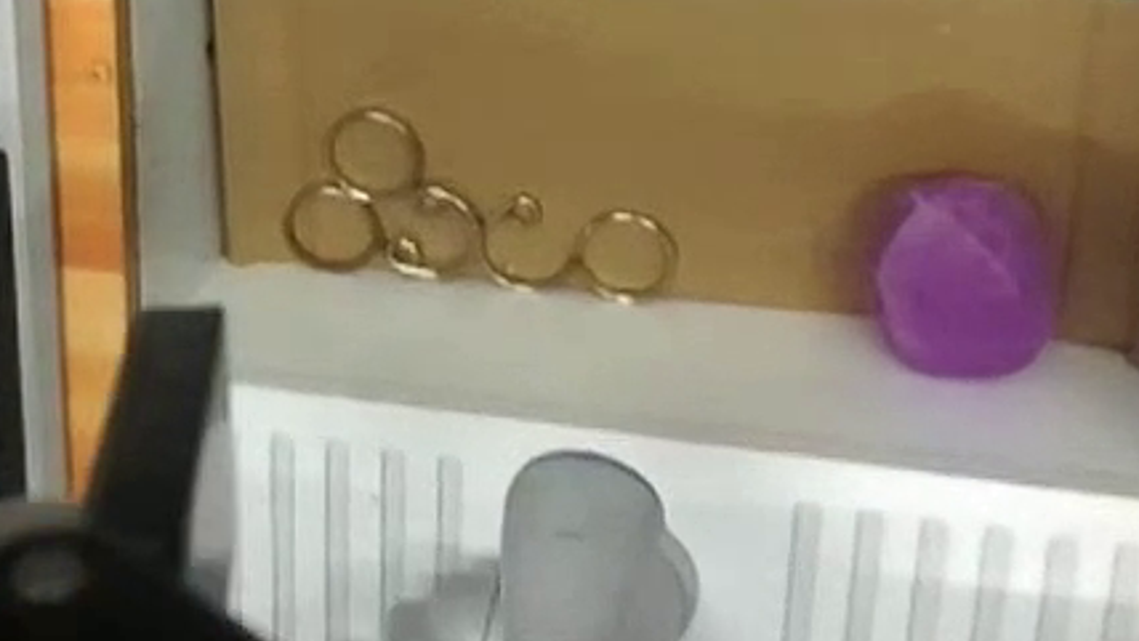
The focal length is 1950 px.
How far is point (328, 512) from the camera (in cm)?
63.7
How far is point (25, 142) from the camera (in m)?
0.601
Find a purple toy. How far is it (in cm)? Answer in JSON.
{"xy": [964, 275], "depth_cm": 62.0}
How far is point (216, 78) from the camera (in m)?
0.694
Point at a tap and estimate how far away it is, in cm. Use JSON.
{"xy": [586, 589], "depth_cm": 55.8}
